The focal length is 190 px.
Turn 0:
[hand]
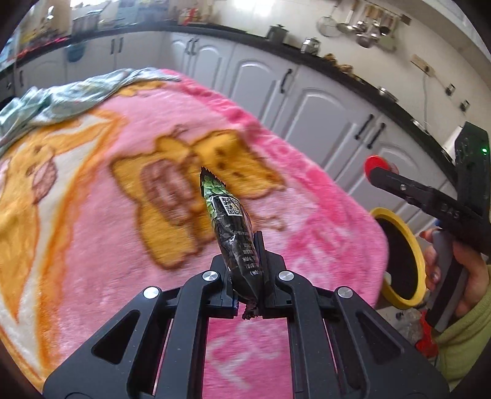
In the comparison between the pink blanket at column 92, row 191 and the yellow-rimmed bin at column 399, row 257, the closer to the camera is the pink blanket.
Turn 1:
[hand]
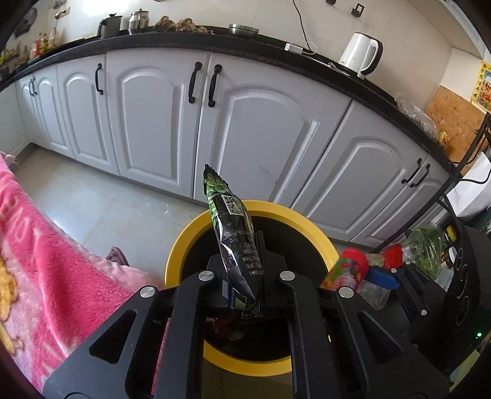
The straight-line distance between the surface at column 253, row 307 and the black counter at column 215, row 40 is 51.3 cm.
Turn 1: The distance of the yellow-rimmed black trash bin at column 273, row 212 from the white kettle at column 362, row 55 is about 80.7 cm.
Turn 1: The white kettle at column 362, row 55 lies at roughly 52.8 cm from the camera.
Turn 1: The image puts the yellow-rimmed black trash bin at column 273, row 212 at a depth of 32.3 cm.
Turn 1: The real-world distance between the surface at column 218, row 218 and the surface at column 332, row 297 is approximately 6.3 cm.
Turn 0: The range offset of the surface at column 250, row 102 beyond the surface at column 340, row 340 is 86.6 cm.
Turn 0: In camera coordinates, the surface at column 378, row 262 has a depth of 21.4 cm.
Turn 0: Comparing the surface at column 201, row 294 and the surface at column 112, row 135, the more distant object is the surface at column 112, row 135.
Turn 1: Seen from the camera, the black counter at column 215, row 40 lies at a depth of 34.4 cm.
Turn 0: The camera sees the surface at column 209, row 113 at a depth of 33.8 cm.
